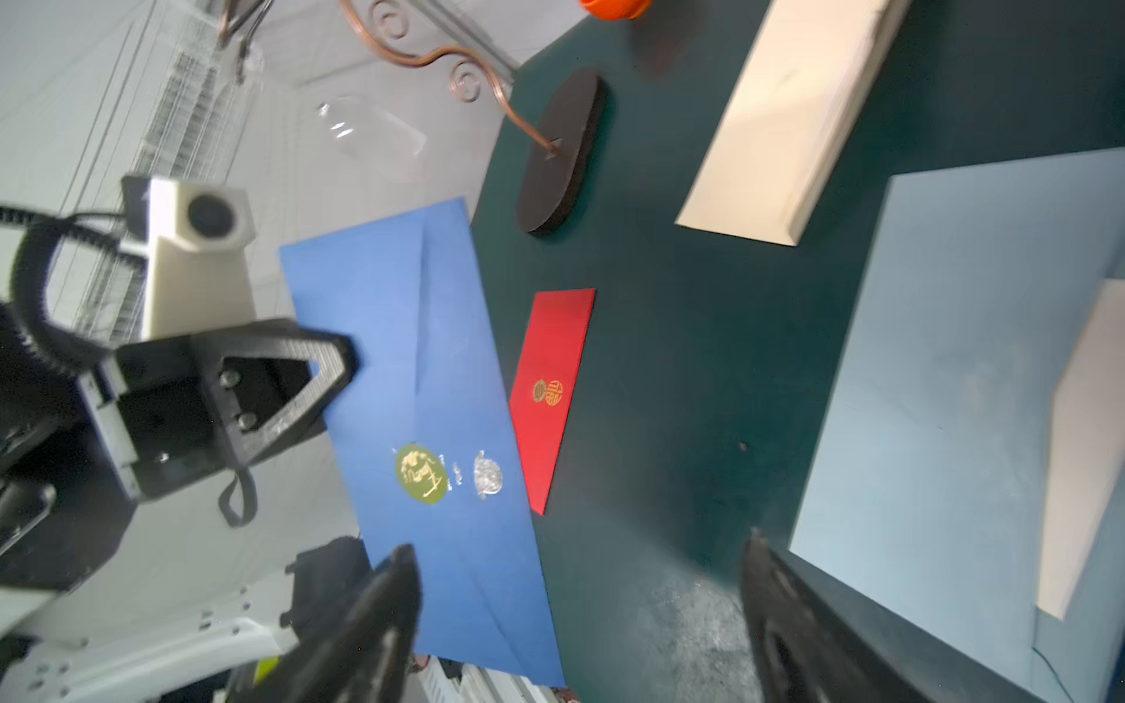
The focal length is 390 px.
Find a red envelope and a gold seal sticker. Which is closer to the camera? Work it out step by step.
Red envelope: pixel (552, 343), depth ≈ 46.1 cm
Gold seal sticker: pixel (419, 470), depth ≈ 19.6 cm
Compare the depths: 19.6 < 46.1
Closer to the camera: gold seal sticker
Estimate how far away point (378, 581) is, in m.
0.086
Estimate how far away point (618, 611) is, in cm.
31.9
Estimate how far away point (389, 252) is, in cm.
18.3
